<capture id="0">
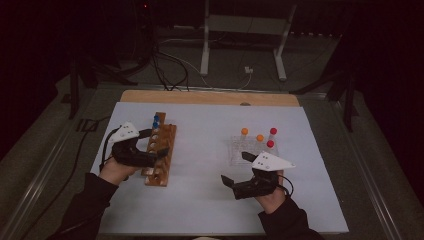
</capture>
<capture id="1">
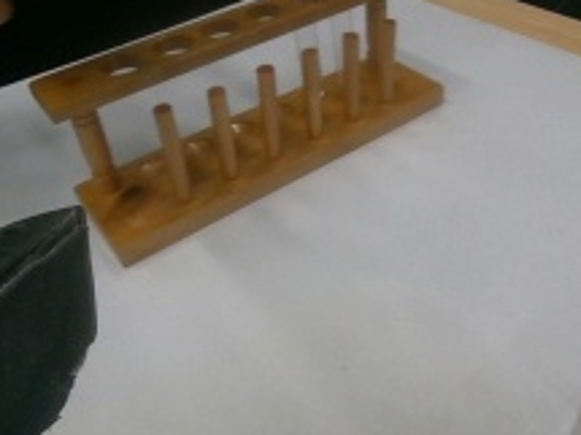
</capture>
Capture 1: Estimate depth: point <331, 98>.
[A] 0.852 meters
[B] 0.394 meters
[B]

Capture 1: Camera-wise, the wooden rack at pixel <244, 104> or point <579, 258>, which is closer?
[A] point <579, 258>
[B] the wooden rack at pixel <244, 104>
[A]

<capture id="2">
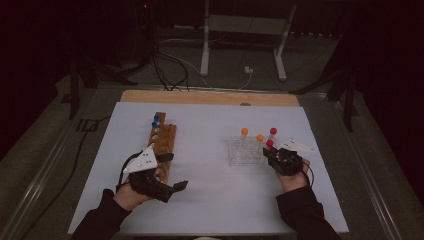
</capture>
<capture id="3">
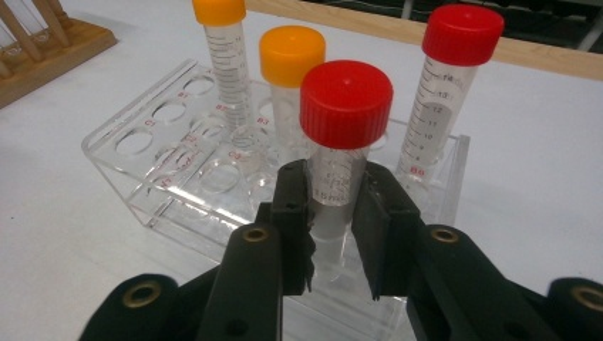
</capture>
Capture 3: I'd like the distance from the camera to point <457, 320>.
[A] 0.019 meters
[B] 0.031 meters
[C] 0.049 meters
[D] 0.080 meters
[C]

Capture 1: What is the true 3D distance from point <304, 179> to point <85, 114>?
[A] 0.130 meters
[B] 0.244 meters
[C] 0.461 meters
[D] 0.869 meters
[A]

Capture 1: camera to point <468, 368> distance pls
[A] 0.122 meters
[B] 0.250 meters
[B]

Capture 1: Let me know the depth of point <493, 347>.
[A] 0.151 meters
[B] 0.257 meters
[B]

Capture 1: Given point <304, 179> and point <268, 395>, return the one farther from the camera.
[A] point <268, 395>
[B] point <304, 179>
[B]

